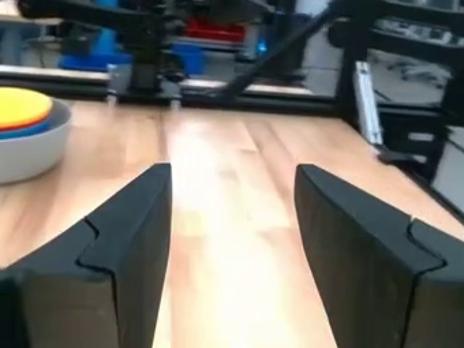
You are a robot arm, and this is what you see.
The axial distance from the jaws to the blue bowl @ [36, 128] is 35.7 cm.
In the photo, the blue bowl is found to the left of the gripper.
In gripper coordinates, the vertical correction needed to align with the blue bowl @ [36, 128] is 13.1 cm down.
